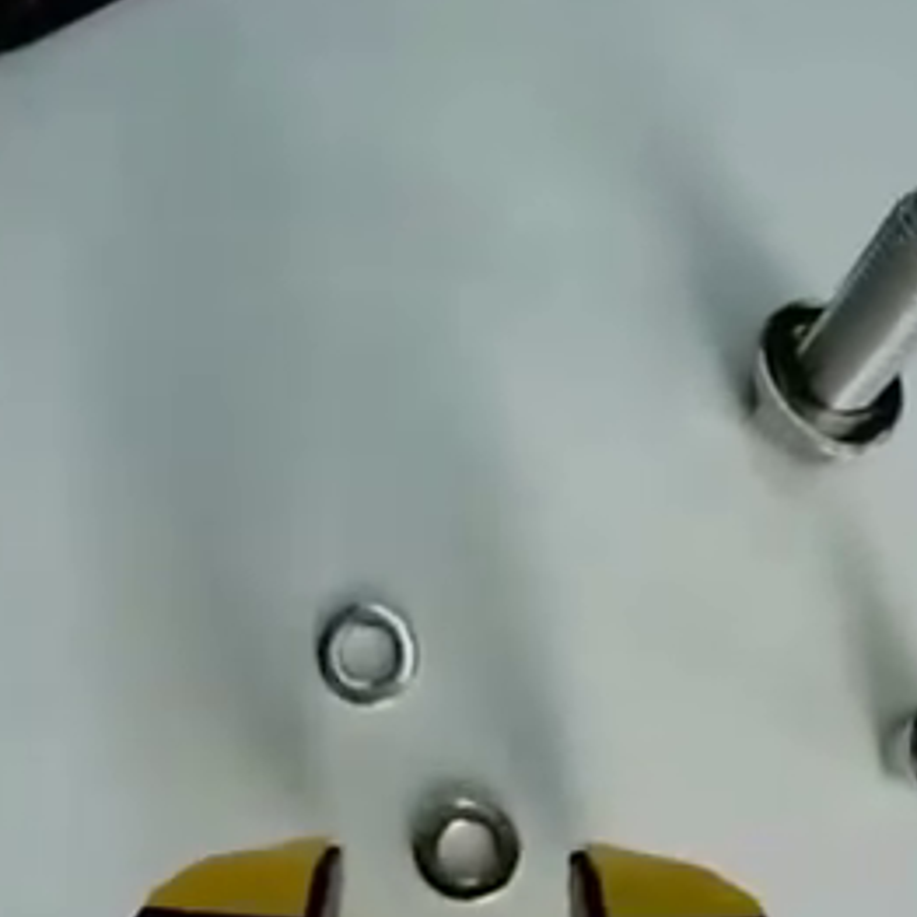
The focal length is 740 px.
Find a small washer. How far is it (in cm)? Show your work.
Pixel: (369, 652)
Endpoints: (354, 602), (379, 700)
Apparent size = √((379 − 354)² + (700 − 602)²) = 101 px
Actual size ≈ 2.0 cm
Depth = focal length × actual size ÷ apparent size = 740 × 2.0 ÷ 101 = 14.7 cm
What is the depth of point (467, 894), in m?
0.12
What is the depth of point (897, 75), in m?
0.20
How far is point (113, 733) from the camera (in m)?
0.14
